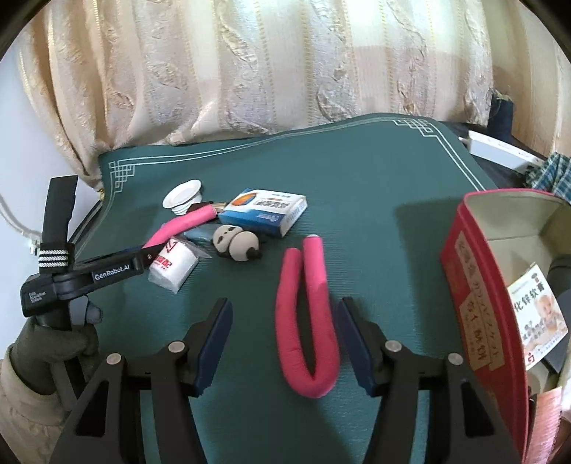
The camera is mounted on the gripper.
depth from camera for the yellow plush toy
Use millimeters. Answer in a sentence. This photo doesn't show any yellow plush toy.
Next, the distance between the spot at <388, 308> and the spot at <251, 416>. Use millimeters. Answer in a sentence. The spot at <388, 308> and the spot at <251, 416> are 121 mm apart.
Tell me the distance from the viewpoint to the blue-and-white box. Use millimeters. Answer in a sentence. The photo places the blue-and-white box at a depth of 225 mm.
Give the depth of the spot at <242, 300> relative to the camera. Use millimeters. Answer in a sentence. Relative to the camera, the spot at <242, 300> sits at a depth of 179 mm.
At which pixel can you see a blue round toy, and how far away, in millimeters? The camera can't see the blue round toy from here.
